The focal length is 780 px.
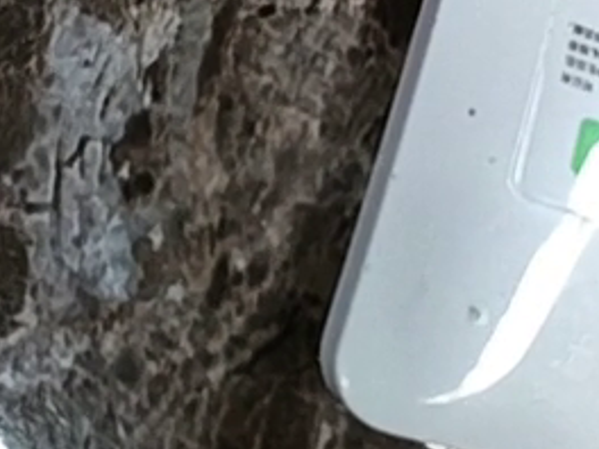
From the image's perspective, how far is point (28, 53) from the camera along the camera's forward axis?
0.098 meters

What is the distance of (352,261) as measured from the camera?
3.32 inches

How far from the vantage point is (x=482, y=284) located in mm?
83

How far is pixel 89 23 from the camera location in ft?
0.323

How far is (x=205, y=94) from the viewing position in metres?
0.099

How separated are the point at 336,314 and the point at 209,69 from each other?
37 mm

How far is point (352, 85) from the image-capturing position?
0.100 metres

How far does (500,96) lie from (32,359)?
0.067 m

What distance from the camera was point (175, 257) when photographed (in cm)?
9.9

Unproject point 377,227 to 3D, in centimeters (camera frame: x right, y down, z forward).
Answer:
(0.8, 0.0, 8.3)

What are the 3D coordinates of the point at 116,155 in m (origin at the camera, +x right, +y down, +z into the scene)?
(-0.024, -0.009, 0.098)

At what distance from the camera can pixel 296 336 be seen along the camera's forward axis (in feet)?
0.326

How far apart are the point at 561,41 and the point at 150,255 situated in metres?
0.057

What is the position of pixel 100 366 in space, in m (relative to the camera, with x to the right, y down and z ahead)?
(-0.026, 0.018, 0.098)

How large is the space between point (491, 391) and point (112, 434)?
49 mm

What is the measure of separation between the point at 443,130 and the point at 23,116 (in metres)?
0.054

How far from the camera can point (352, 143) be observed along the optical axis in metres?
0.100

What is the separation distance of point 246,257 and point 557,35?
4.7 cm
